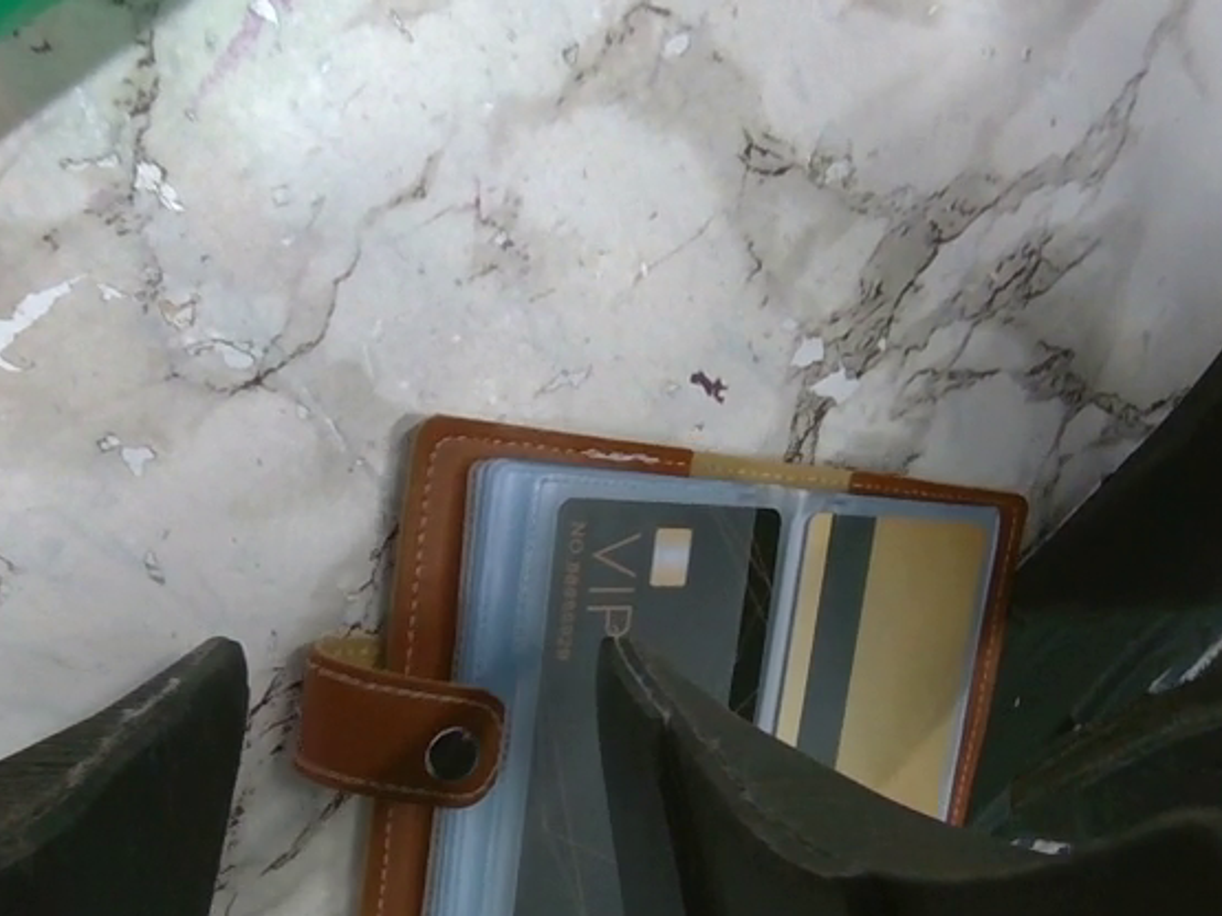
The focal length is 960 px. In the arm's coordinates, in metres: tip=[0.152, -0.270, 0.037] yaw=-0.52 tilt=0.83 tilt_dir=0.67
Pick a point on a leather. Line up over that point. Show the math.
Leather: pixel (375, 714)
Going straight down, the gripper lands at: (379, 629)
Error right in the picture ≈ -0.004 m
Error up in the picture ≈ -0.011 m
Picture right, in the arm's axes = (cos(yaw), sin(yaw)) = (cos(-0.52), sin(-0.52)) = (0.868, -0.497)
Picture up, in the arm's axes = (-sin(yaw), cos(yaw)) = (0.497, 0.868)
Move = error right × picture right + error up × picture up = -0.004 × (0.868, -0.497) + (-0.011) × (0.497, 0.868) = (-0.009, -0.008) m
Target = tip + move = (0.152, -0.270) + (-0.009, -0.008) = (0.143, -0.278) m
Distance to move = √((-0.009)² + (-0.008)²) = 0.012 m
Lined up to begin with (within 0.02 m)? 0.012 < 0.02, so yes
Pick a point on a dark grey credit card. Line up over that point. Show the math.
Dark grey credit card: pixel (666, 566)
Going straight down, the gripper lands at: (379, 629)
Error right in the picture ≈ 0.055 m
Error up in the picture ≈ 0.010 m
Picture right, in the arm's axes = (cos(yaw), sin(yaw)) = (cos(-0.52), sin(-0.52)) = (0.868, -0.497)
Picture up, in the arm's axes = (-sin(yaw), cos(yaw)) = (0.497, 0.868)
Move = error right × picture right + error up × picture up = 0.055 × (0.868, -0.497) + 0.010 × (0.497, 0.868) = (0.053, -0.019) m
Target = tip + move = (0.152, -0.270) + (0.053, -0.019) = (0.205, -0.289) m
Distance to move = √(0.053² + (-0.019)²) = 0.056 m
Lined up to begin with (within 0.02 m)? 0.056 ≥ 0.02, so no
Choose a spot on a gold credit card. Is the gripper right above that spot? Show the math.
Gold credit card: pixel (892, 566)
Going straight down, the gripper lands at: (379, 629)
Error right in the picture ≈ 0.115 m
Error up in the picture ≈ 0.006 m
Picture right, in the arm's axes = (cos(yaw), sin(yaw)) = (cos(-0.52), sin(-0.52)) = (0.868, -0.497)
Picture up, in the arm's axes = (-sin(yaw), cos(yaw)) = (0.497, 0.868)
Move = error right × picture right + error up × picture up = 0.115 × (0.868, -0.497) + 0.006 × (0.497, 0.868) = (0.103, -0.052) m
Target = tip + move = (0.152, -0.270) + (0.103, -0.052) = (0.255, -0.322) m
Distance to move = √(0.103² + (-0.052)²) = 0.115 m
Lined up (within 0.02 m)? 0.115 ≥ 0.02, so no
